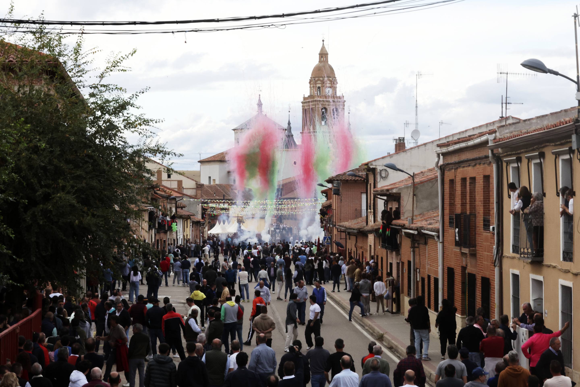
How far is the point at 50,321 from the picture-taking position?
1404 cm

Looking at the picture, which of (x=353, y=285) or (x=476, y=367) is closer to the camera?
(x=476, y=367)

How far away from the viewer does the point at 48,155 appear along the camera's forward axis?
16.2 metres

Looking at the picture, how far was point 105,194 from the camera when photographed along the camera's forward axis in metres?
16.9

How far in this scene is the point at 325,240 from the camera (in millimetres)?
58906

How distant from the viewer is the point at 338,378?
33.6 ft

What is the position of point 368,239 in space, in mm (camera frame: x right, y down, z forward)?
(4148, 2454, 41062)

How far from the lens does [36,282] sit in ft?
60.6

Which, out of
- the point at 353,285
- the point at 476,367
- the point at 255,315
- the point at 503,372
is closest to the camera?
the point at 503,372

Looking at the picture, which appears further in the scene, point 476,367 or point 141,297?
point 141,297

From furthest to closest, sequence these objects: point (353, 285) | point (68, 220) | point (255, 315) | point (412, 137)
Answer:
point (412, 137) → point (353, 285) → point (255, 315) → point (68, 220)

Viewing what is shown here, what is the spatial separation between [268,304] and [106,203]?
35.2 ft

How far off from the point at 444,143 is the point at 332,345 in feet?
24.8

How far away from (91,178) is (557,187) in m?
9.67

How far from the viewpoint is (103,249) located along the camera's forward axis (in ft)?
55.5

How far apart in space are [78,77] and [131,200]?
125 inches

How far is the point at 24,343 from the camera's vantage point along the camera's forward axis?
37.4 feet

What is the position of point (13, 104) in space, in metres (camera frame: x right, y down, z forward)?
(-5.86, -1.88, 16.48)

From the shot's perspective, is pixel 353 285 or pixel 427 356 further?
pixel 353 285

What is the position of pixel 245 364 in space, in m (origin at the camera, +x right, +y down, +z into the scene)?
(-0.59, 2.27, 10.32)

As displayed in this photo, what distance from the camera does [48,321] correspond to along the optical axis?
1396cm

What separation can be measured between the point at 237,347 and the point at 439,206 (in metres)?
12.1

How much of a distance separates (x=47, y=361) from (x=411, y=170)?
29962mm
